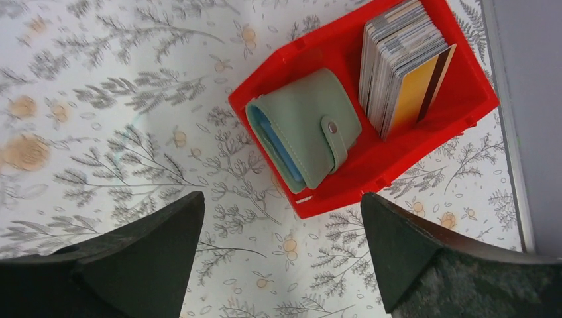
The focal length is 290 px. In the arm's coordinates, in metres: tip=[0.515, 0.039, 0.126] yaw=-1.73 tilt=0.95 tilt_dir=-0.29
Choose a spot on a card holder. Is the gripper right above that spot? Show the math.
Card holder: at (303, 119)
Where the gripper would land: (261, 190)
Error right in the picture ≈ 0.027 m
Error up in the picture ≈ 0.055 m
Picture right, in the arm's axes = (cos(yaw), sin(yaw)) = (cos(-1.73), sin(-1.73)) = (-0.159, -0.987)
Picture up, in the arm's axes = (-sin(yaw), cos(yaw)) = (0.987, -0.159)
Move = error right × picture right + error up × picture up = 0.027 × (-0.159, -0.987) + 0.055 × (0.987, -0.159) = (0.050, -0.035) m
New position = tip + move = (0.515, 0.039) + (0.050, -0.035) = (0.565, 0.004) m
Length of the move = √(0.050² + (-0.035)²) = 0.061 m
Lined up (within 0.02 m)? 0.061 ≥ 0.02, so no
